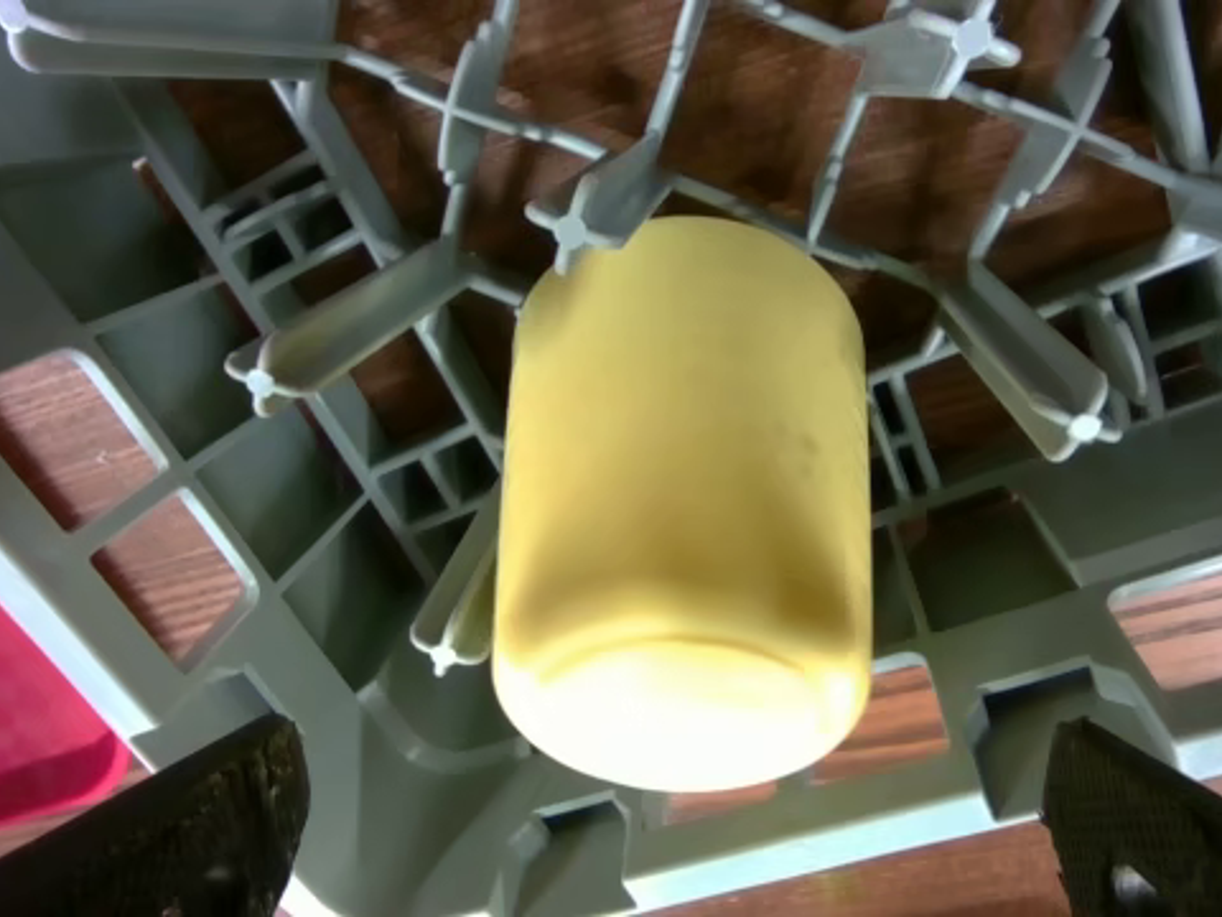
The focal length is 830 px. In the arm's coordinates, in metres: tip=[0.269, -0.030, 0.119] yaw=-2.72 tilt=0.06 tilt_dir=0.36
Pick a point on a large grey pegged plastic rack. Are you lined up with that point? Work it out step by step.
Large grey pegged plastic rack: at (1172, 492)
Where the gripper would land: (683, 640)
Offset right in the picture: about 0.097 m
Offset up in the picture: about -0.005 m, ignoring height (the point only appears above the landing spot because of the viewpoint)
Picture right, in the arm's axes = (cos(yaw), sin(yaw)) = (cos(-2.72), sin(-2.72)) = (-0.912, -0.409)
Picture up, in the arm's axes = (-sin(yaw), cos(yaw)) = (0.409, -0.912)
Move = offset right * picture right + offset up * picture up = 0.097 * (-0.912, -0.409) + (-0.005) * (0.409, -0.912) = (-0.091, -0.035) m
Goal = tip + move = (0.269, -0.030) + (-0.091, -0.035) = (0.178, -0.065) m
Distance to move = sqrt((-0.091)^2 + (-0.035)^2) = 0.097 m
Lined up (within 0.02 m)? 0.097 >= 0.02, so no
